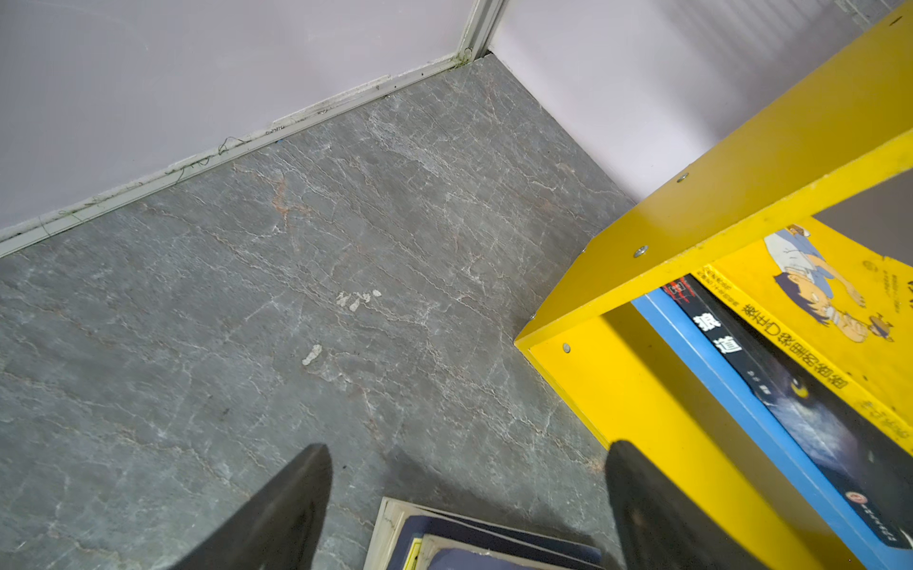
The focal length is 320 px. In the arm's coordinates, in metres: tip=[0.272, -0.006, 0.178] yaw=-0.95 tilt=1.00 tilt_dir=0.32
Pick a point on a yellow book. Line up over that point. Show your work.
Yellow book: at (825, 295)
Spot straight below the gripper: (359, 459)
Gap right in the image ≈ 0.268 m
Gap up in the image ≈ 0.093 m
Image right, in the arm's axes = (cos(yaw), sin(yaw)) = (cos(-0.95), sin(-0.95)) = (0.582, -0.813)
Image up, in the arm's axes = (-sin(yaw), cos(yaw)) = (0.813, 0.582)
Move = gap right * image right + gap up * image up = 0.268 * (0.582, -0.813) + 0.093 * (0.813, 0.582) = (0.232, -0.164) m
New position = tip + move = (0.272, -0.006) + (0.232, -0.164) = (0.504, -0.170) m
Distance to move = sqrt(0.232^2 + (-0.164)^2) = 0.284 m
Lined up before moving (within 0.02 m)? 0.284 >= 0.02, so no
